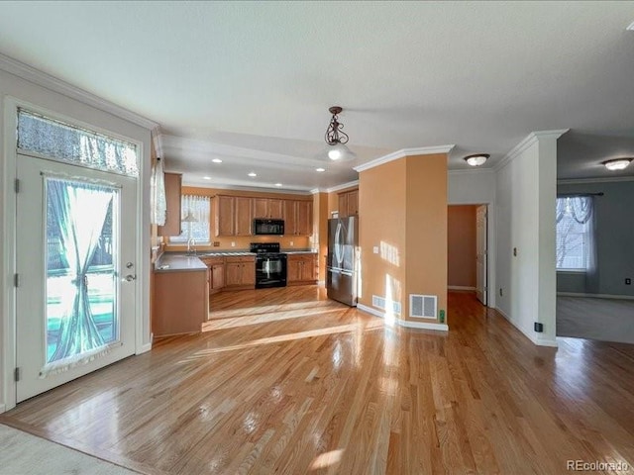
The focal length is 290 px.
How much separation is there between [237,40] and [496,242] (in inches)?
202

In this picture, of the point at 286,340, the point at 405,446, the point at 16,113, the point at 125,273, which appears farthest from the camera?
the point at 286,340

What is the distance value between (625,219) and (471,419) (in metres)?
6.98

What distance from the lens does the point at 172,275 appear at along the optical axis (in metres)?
3.75

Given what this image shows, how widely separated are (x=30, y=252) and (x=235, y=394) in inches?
77.4

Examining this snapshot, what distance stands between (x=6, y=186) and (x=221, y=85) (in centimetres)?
174

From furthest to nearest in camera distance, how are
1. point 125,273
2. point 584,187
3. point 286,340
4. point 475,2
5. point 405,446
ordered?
point 584,187, point 286,340, point 125,273, point 405,446, point 475,2

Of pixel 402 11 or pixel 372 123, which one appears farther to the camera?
pixel 372 123

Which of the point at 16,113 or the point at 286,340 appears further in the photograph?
the point at 286,340

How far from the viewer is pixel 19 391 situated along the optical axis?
2.20 m

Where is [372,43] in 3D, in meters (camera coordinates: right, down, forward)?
(0.35, -1.21, 1.79)

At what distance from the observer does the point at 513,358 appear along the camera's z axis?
3076mm

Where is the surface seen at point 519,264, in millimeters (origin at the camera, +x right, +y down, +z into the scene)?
(2857, 384, 4043)

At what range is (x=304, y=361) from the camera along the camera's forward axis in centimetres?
299

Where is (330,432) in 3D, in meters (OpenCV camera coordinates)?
(0.09, 1.29, 1.89)

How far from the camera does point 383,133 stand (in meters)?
3.39

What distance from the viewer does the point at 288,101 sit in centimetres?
260

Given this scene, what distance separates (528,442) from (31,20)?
12.9 feet

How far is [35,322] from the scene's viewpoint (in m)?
2.29

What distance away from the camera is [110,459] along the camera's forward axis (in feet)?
5.45

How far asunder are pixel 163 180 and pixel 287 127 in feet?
8.19

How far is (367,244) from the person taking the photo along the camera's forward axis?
494cm

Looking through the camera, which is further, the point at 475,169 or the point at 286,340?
the point at 475,169
